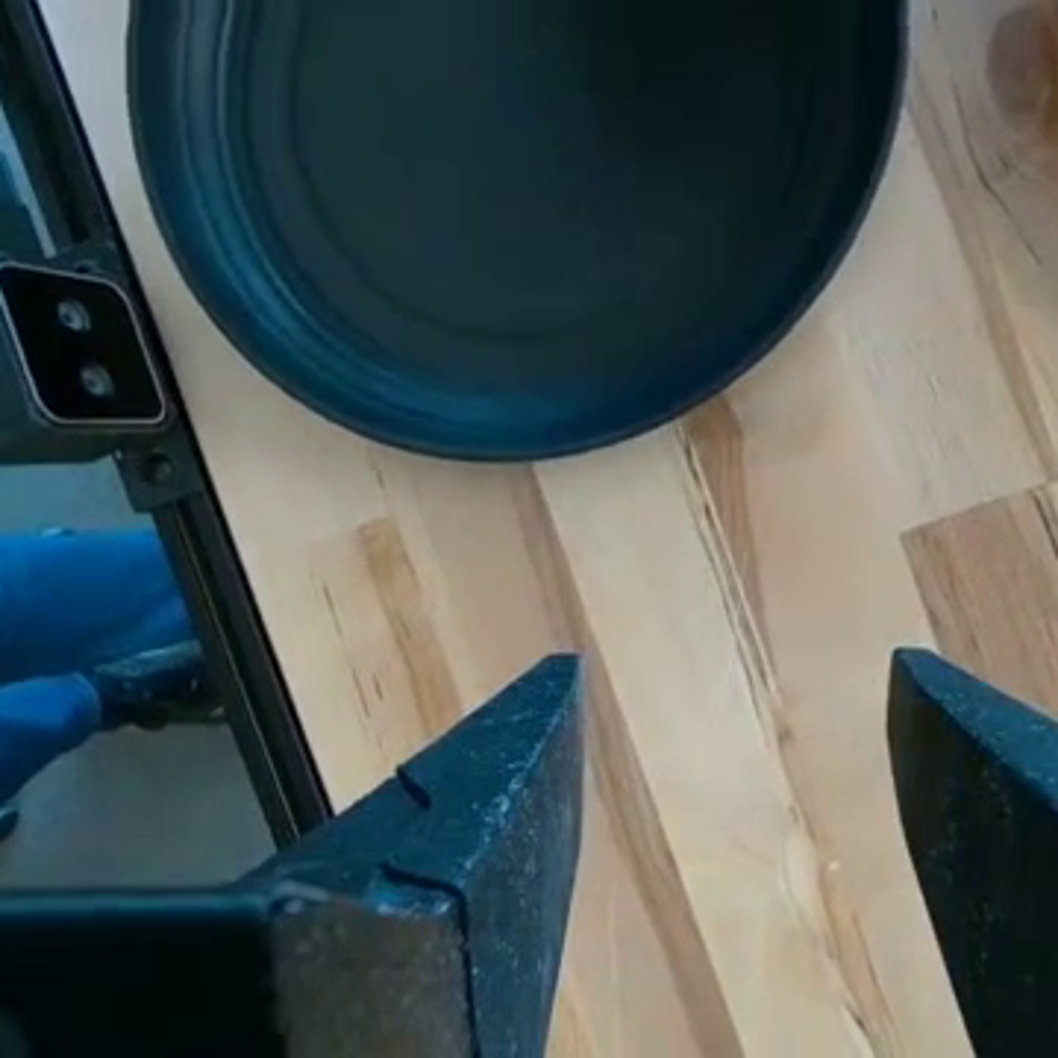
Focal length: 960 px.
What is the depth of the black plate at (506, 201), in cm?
24.6
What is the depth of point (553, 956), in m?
0.088
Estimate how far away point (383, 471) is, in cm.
27.3
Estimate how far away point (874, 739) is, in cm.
25.9
